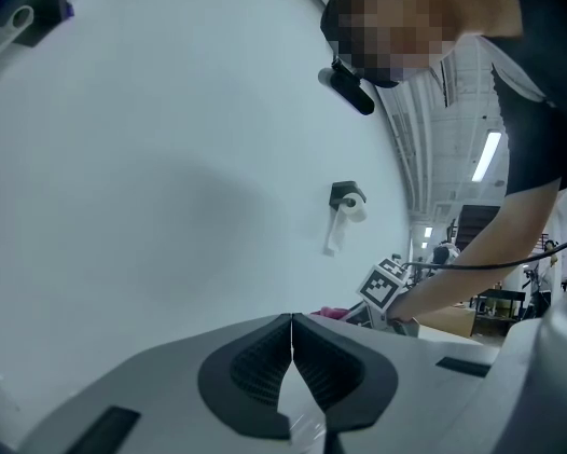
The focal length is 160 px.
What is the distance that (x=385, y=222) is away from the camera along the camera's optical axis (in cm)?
138.8

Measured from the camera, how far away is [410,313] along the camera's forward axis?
219 millimetres

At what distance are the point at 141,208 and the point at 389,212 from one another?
1869 mm

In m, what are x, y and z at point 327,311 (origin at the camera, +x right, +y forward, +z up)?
(0.101, 0.345, -0.196)

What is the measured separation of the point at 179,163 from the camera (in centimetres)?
26.6

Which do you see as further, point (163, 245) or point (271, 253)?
point (271, 253)

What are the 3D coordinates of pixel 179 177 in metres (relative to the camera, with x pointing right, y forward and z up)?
(-0.191, 0.269, 0.092)

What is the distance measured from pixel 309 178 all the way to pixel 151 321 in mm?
568

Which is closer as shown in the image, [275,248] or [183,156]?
[183,156]

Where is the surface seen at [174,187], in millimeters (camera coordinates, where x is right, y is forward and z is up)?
(-198, 263, 73)

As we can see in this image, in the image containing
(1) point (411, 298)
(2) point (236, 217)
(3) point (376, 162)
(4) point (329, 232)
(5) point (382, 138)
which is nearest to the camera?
(1) point (411, 298)

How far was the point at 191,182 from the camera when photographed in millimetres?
285

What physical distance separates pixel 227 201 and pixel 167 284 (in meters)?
0.20

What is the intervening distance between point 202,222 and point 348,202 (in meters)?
0.51

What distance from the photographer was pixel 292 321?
9.6 centimetres

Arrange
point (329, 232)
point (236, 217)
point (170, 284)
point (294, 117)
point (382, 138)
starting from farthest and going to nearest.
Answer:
1. point (382, 138)
2. point (329, 232)
3. point (294, 117)
4. point (236, 217)
5. point (170, 284)

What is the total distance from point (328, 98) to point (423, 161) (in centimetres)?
220.5

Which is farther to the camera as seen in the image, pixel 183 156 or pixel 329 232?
pixel 329 232

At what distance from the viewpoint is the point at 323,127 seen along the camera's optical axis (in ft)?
1.98

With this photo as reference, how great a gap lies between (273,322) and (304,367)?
0.04 m

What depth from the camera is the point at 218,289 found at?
1.062 feet

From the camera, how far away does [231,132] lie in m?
0.34

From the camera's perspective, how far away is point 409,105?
1.19 metres
